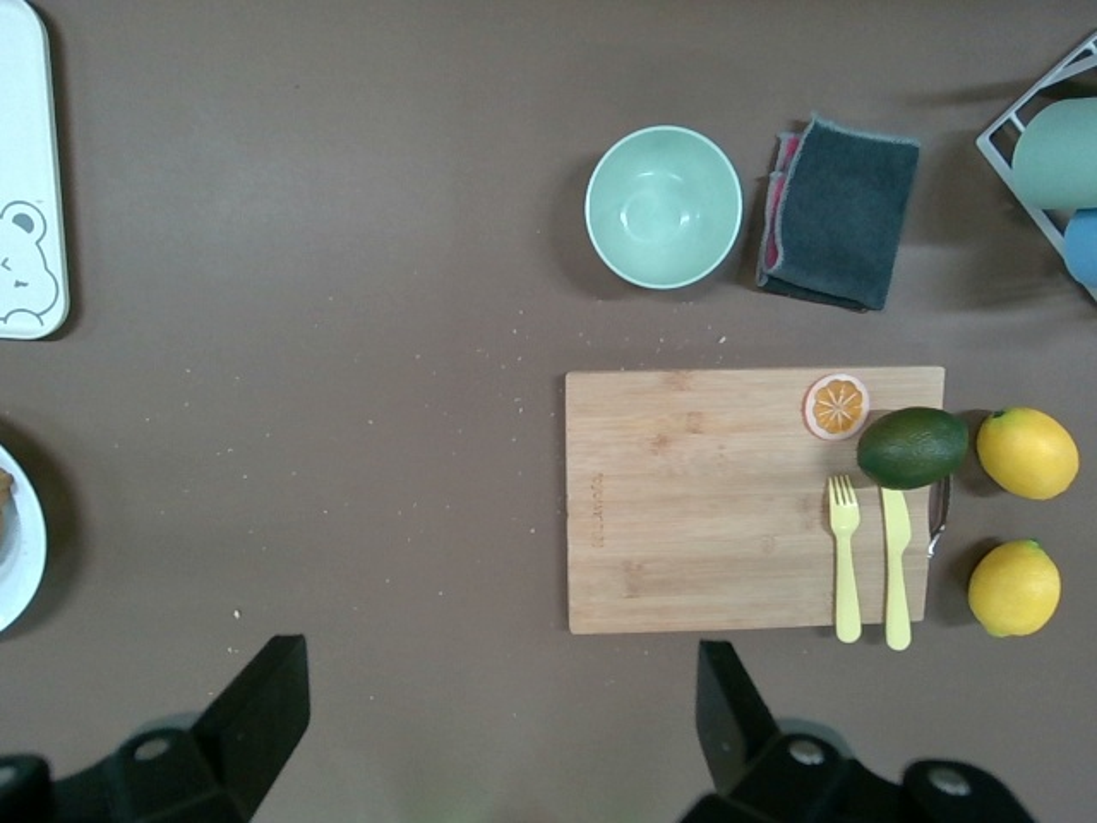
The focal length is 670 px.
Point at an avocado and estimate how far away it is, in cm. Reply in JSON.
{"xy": [909, 446], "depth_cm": 52.1}
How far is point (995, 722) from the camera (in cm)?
64.3
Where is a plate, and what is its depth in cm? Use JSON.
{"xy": [24, 523], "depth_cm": 56.0}
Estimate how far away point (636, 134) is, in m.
0.493
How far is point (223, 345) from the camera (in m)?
0.564
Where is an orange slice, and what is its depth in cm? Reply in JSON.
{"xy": [835, 407], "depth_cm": 56.7}
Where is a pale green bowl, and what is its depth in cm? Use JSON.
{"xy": [664, 192], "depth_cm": 53.3}
